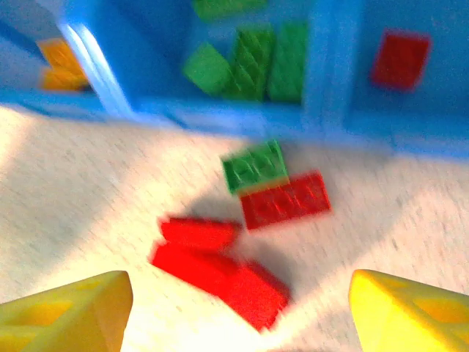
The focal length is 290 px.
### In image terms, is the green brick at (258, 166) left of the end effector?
no

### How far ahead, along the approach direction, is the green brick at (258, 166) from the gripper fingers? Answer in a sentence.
Moving straight along its axis, the tool tip reaches the level of the green brick at (258, 166) after 137 millimetres.

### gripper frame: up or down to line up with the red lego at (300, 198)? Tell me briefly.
Go down.

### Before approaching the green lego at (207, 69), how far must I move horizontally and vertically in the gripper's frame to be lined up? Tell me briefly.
It's 26 millimetres left and 49 millimetres up.

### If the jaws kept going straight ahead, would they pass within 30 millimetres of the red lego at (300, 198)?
no

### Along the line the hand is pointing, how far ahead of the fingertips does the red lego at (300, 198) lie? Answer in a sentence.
Along the tool axis, the red lego at (300, 198) sits beyond the tool tip by 116 millimetres.

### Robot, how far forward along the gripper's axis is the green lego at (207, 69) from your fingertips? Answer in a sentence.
Depth-wise, along the approach, the green lego at (207, 69) lies in front of the fingers by 187 millimetres.

